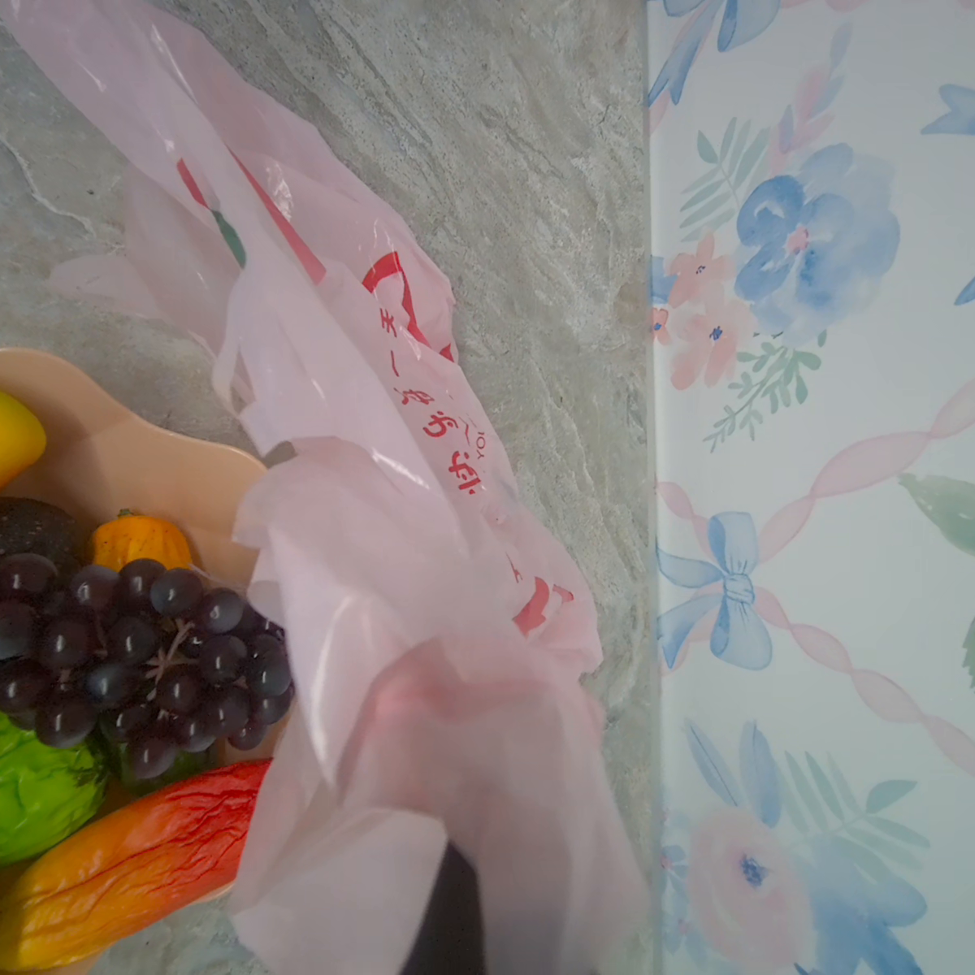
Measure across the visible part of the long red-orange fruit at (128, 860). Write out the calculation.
Physical span ≈ 4.5 cm
Endpoints: (106, 816), (159, 920)
Apparent span = √((159 - 106)² + (920 - 816)²) = 117 px
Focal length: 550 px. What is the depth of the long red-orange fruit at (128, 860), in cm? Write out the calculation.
Depth = focal length · physical span / apparent span = 550 · 4.5 / 117 = 21.2 cm
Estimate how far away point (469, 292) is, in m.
0.436
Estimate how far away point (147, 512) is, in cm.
27.6
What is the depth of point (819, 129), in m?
0.482
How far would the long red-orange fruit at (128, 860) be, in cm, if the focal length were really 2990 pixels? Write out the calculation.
Depth = focal length · physical span / apparent span = 2990 · 4.5 / 117 = 115.0 cm
